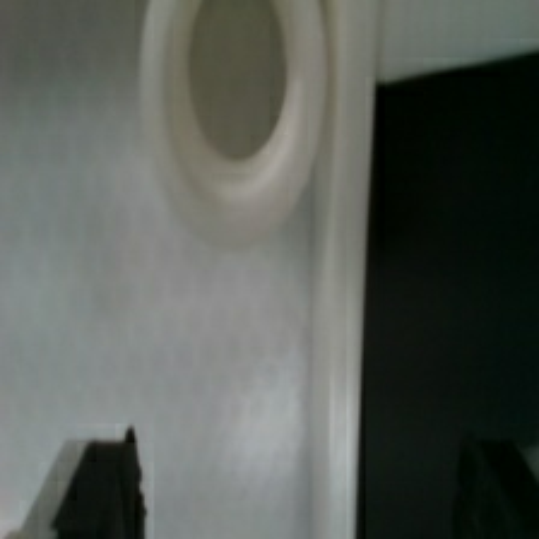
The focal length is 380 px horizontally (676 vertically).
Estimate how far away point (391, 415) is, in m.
0.118
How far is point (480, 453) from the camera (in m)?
0.076
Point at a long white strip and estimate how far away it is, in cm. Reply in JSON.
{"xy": [342, 172], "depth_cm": 10.0}
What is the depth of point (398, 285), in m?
0.110
